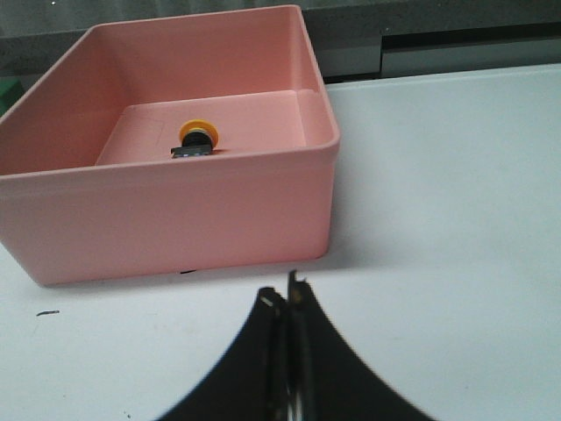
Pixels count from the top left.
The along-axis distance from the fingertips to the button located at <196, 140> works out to 30.1 centimeters.
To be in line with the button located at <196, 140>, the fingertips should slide 8.1 centimeters to the left.
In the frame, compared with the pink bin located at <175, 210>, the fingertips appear lower.
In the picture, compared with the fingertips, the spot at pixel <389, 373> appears lower.
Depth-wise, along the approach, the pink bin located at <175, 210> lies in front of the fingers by 15.7 centimeters.
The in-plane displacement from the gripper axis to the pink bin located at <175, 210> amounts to 6.9 centimeters to the left and 3.2 centimeters down.
